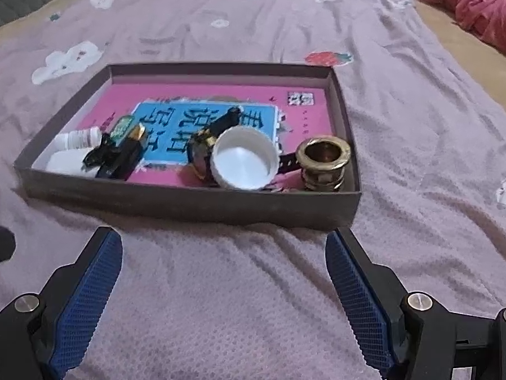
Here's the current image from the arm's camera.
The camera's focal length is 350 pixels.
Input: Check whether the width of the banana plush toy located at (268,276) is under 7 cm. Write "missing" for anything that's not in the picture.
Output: missing
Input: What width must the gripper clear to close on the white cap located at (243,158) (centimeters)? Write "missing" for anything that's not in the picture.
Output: 5.1 cm
